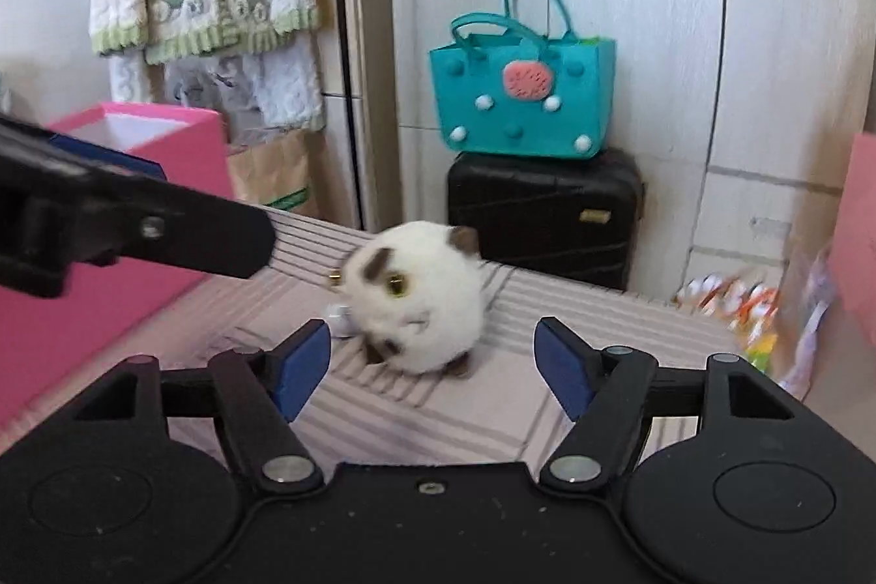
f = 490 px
What gripper opening do I need for the plush cat at column 411, row 287? Answer: Best guess: 69 millimeters.
Next: the plush cat at column 411, row 287 or the teal bag at column 513, row 92, which is closer to the camera? Answer: It's the plush cat.
From this vantage point, how far off is the black suitcase at column 553, row 216? Answer: Maybe 828 millimeters.
